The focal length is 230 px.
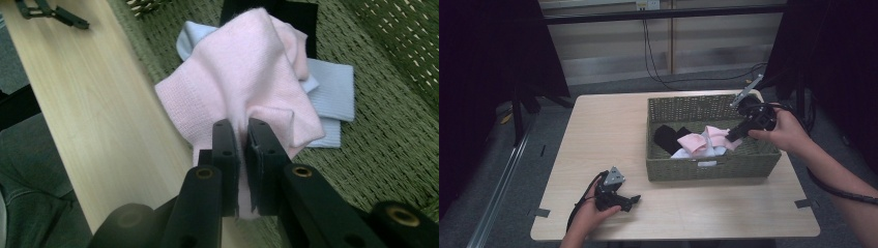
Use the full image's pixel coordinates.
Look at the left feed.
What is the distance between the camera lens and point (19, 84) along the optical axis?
3.519 ft

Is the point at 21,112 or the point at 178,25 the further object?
the point at 21,112

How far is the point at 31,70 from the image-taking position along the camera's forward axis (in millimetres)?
320

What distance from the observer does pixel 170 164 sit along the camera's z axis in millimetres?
277

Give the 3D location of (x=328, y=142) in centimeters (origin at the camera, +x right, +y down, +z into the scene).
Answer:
(12.2, 2.1, 25.0)

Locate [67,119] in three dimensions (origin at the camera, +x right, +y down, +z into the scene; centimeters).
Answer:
(-20.4, -0.6, 30.2)

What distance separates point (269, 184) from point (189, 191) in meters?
0.03

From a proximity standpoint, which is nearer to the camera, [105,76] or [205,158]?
[205,158]

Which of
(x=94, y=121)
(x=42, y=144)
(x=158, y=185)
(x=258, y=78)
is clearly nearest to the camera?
(x=258, y=78)

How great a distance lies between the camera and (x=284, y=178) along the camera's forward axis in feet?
0.23

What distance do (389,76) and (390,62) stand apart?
0.02 m

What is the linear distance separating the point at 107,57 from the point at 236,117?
0.27 meters

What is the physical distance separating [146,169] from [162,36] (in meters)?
0.17

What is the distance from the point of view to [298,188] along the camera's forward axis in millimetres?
63

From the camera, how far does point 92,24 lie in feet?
1.06

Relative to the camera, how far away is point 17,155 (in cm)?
38.2

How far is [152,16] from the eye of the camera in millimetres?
305
